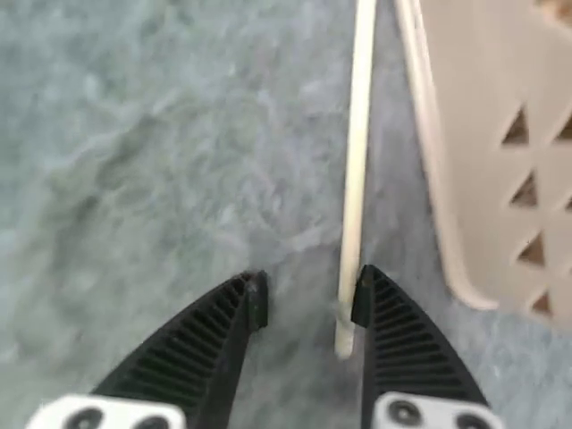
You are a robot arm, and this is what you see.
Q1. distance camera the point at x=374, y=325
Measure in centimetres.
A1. 10.2 centimetres, roughly.

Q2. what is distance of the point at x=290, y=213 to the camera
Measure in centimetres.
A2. I'd estimate 13.3 centimetres.

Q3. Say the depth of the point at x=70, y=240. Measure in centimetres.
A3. 11.3 centimetres, roughly.

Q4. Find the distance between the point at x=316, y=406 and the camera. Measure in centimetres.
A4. The camera is 14.0 centimetres from the point at x=316, y=406.

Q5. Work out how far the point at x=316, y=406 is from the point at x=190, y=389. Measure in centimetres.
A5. The distance is about 7.2 centimetres.

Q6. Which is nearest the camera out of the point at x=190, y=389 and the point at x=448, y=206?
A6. That's the point at x=190, y=389.

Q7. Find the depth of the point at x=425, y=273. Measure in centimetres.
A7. Maybe 14.9 centimetres.

